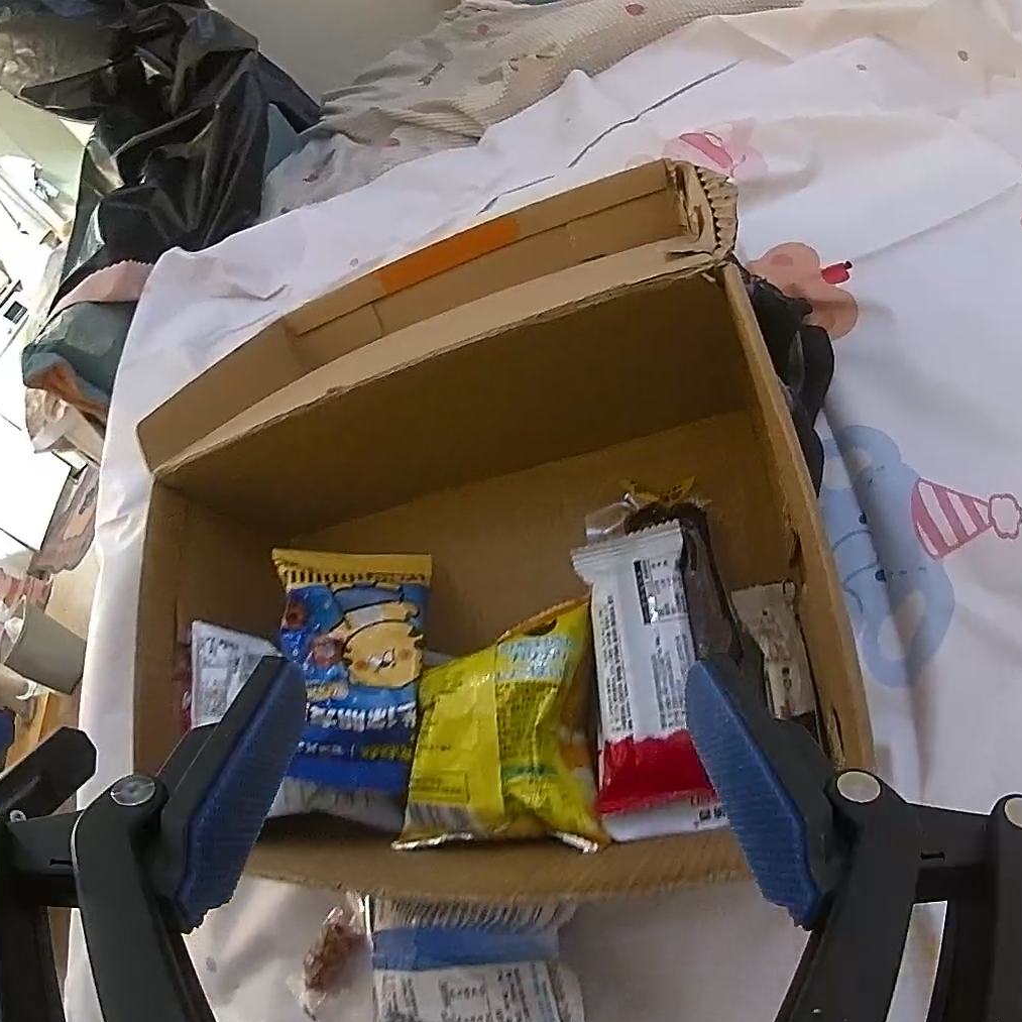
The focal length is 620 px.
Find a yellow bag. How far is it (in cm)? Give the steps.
Pixel: (499, 757)
Edge pixels: (417, 739), (585, 725)
Span in the image = √((585 − 417)² + (739 − 725)²) = 169 px
Real span ≈ 6.3 cm
Depth = focal length × real span / span in the image = 620 × 6.3 / 169 = 23.1 cm
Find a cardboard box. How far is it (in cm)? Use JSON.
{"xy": [477, 392], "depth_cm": 24.5}
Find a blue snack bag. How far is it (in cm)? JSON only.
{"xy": [354, 611], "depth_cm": 26.0}
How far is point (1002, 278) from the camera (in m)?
0.226
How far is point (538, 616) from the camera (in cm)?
26.1
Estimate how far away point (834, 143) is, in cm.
34.6
